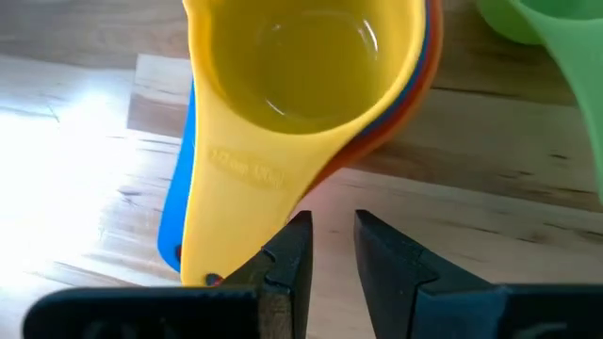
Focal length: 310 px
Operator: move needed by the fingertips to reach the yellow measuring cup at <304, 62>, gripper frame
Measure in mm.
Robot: 12 mm to the left, 53 mm up and 36 mm forward
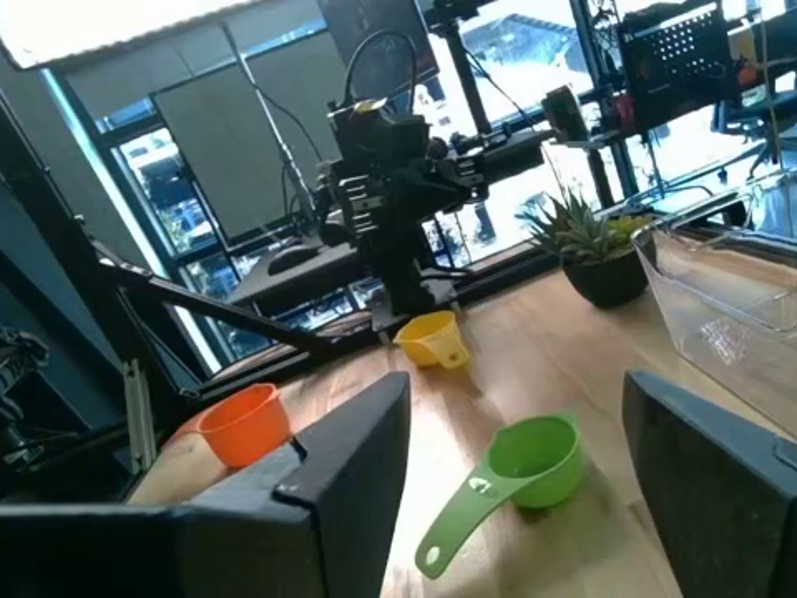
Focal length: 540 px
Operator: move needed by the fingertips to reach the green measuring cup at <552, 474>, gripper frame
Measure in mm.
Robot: 38 mm to the right, 161 mm down and 178 mm forward
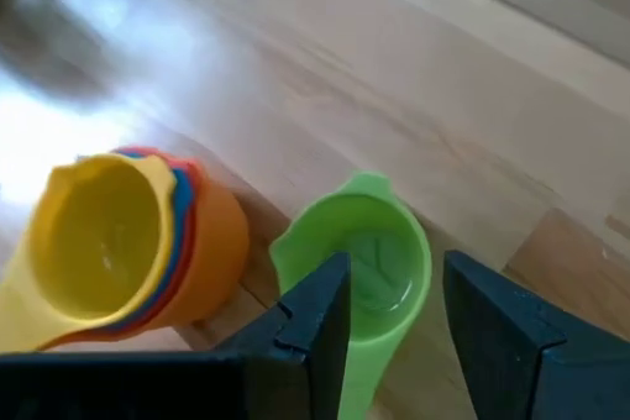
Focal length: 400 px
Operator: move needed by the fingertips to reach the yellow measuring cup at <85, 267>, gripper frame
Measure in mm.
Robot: 140 mm to the left, 39 mm down and 65 mm forward
